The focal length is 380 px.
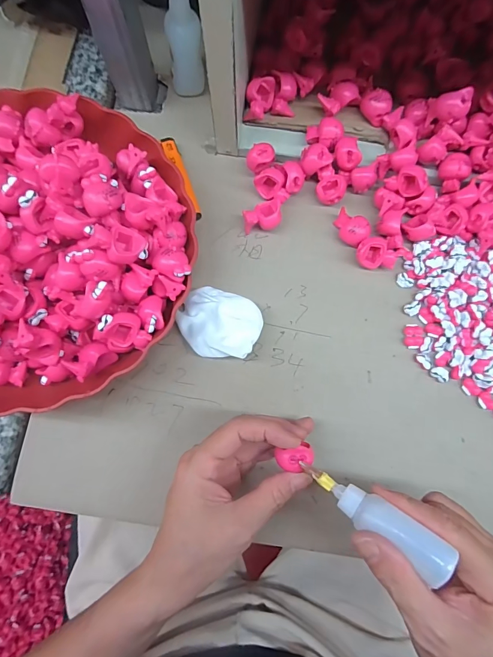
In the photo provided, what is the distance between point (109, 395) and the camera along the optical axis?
0.309m

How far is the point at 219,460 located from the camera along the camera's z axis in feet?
0.793

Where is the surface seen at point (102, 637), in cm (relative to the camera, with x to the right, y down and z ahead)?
(-9.0, 19.2, 23.6)

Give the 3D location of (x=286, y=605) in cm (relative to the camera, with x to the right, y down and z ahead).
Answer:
(4.2, 29.2, 39.8)

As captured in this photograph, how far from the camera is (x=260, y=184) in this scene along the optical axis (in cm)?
32.9

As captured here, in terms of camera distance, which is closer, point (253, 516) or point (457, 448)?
point (253, 516)

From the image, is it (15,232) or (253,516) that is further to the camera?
(15,232)

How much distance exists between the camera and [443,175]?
327 millimetres

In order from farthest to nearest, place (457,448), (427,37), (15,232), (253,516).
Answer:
(427,37), (457,448), (15,232), (253,516)

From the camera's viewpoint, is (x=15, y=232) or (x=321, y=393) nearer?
(x=15, y=232)

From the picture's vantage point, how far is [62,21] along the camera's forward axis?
1.214 feet

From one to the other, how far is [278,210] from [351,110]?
11.8cm

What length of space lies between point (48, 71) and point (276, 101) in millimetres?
218

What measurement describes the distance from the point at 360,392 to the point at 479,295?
0.122 meters

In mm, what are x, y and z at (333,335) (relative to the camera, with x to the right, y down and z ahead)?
(73, 6, 318)

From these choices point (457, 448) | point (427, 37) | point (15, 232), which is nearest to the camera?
point (15, 232)

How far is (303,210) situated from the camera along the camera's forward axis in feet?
1.112

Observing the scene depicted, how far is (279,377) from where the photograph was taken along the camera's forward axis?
1.023ft

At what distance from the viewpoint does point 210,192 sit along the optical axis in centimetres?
34.7

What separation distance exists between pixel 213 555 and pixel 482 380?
0.238 m

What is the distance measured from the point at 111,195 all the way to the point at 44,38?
0.759 ft

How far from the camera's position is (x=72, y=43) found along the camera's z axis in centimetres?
36.6

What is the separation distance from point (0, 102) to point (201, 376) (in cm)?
27.1
